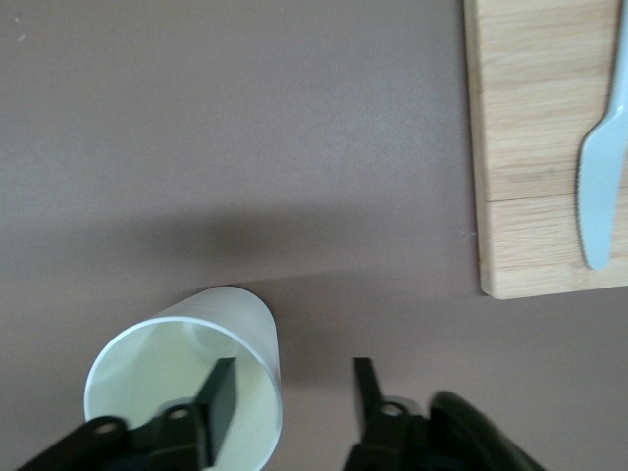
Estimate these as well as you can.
please estimate depth for the point at [230, 408]
Give it in cm. Answer in JSON.
Answer: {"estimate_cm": 16}
From where this photo was taken, how far away is the point at [324, 20]? Give it in cm. Answer in JSON.
Answer: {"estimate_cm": 20}
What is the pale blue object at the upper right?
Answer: It is a knife.
Compute the depth of the point at [546, 407] in camera coordinates. Give it in cm. Answer in JSON.
Answer: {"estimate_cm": 23}
Give me the range from the camera to the cup at [182, 384]. Give it in cm. Answer in JSON.
Answer: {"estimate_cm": 20}
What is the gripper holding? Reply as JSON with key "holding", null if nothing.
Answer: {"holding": null}
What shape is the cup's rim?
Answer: The cup's rim is round.
